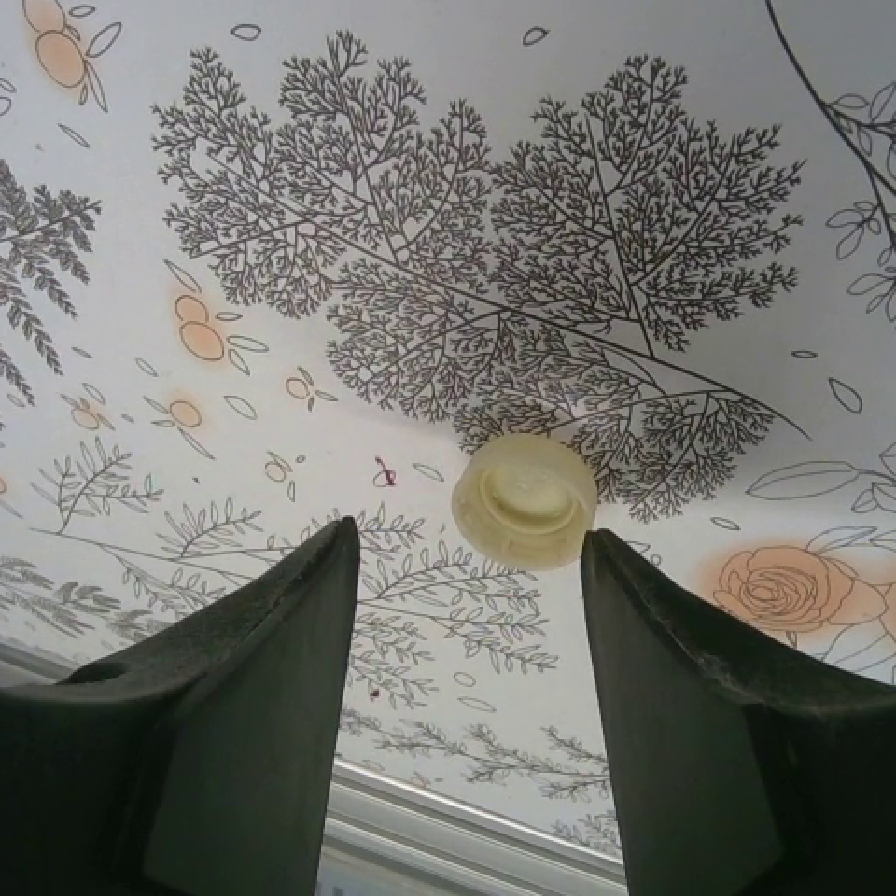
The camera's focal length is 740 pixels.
Does the cap at (523, 503) lie left or right of the jaws?
A: right
B: left
Answer: A
If I'm looking through this camera, how far away is the cap at (523, 503)?
A: 24 cm
B: 16 cm
C: 37 cm
Answer: B
